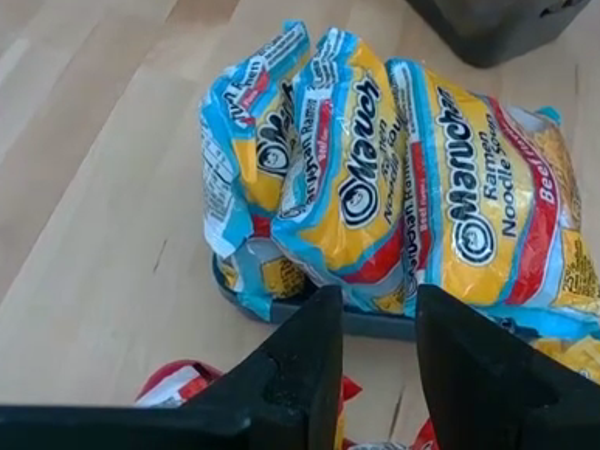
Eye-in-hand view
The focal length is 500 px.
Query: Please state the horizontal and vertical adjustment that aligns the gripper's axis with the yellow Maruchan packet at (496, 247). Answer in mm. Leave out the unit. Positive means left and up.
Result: (-62, -32)
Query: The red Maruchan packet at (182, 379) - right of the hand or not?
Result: no
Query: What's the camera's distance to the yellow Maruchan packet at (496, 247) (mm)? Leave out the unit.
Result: 220
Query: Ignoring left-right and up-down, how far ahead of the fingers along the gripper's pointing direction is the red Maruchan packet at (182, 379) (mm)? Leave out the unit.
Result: 82
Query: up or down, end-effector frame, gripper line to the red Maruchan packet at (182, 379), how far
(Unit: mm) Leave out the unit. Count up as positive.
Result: -84
